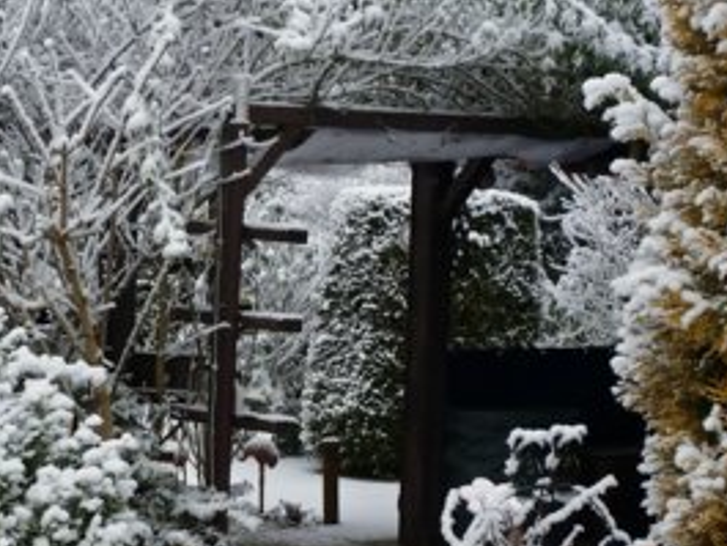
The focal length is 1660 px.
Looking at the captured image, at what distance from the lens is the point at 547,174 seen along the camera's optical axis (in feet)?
54.4

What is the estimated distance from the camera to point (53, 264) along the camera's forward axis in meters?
6.49

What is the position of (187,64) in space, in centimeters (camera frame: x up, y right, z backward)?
(91, -77, -730)

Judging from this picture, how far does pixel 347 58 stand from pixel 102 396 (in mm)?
2155

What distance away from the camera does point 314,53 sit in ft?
23.6

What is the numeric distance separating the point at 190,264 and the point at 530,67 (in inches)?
71.4

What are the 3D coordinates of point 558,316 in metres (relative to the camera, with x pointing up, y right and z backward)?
(-0.37, 1.59, -13.95)

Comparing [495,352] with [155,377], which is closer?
[155,377]

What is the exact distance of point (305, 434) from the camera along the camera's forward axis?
13.1 metres

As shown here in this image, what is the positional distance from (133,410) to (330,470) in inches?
129

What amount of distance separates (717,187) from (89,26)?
448 centimetres

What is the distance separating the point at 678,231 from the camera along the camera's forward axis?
11.4 ft

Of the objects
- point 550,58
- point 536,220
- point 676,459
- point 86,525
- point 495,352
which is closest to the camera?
point 676,459

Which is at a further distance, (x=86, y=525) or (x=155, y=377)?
(x=155, y=377)

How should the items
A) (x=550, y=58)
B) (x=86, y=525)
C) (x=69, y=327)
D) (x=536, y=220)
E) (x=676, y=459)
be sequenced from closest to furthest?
(x=676, y=459)
(x=86, y=525)
(x=69, y=327)
(x=550, y=58)
(x=536, y=220)

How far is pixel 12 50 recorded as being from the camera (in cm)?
659

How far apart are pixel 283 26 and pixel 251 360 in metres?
7.65

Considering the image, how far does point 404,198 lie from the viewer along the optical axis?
12449 millimetres

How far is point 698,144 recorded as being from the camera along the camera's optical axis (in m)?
3.44

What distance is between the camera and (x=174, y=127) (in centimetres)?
701

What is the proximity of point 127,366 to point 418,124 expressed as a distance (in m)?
1.80

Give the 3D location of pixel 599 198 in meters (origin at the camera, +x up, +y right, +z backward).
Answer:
(0.60, 1.93, -14.11)

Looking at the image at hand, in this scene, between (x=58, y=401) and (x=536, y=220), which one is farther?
(x=536, y=220)
